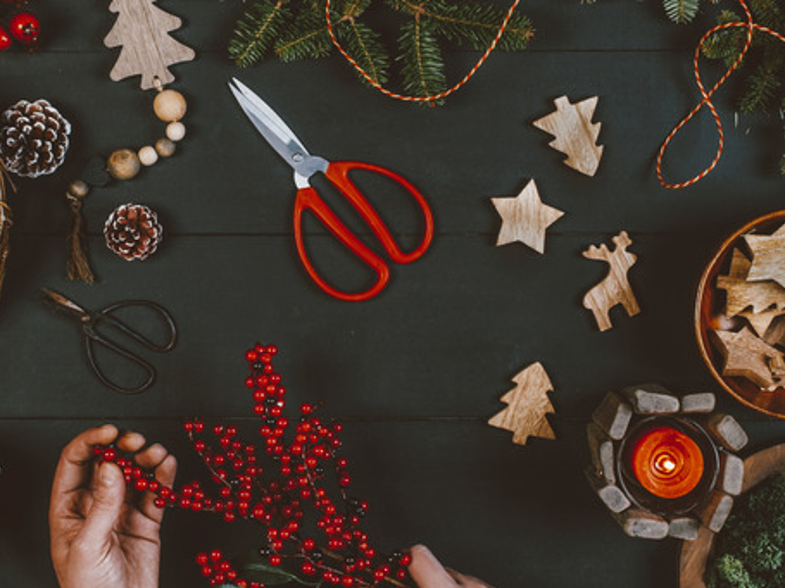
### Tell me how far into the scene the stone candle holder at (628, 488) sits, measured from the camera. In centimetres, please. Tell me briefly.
Around 82.4 cm.

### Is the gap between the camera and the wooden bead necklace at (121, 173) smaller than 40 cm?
no

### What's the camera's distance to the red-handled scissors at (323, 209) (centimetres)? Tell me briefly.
86.6 cm, roughly.

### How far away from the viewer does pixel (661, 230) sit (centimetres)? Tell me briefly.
The camera is 88.5 cm from pixel (661, 230).

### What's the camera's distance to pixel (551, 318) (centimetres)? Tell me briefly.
About 88.9 cm from the camera.

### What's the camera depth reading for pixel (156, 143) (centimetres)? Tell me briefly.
87.4 cm or so.

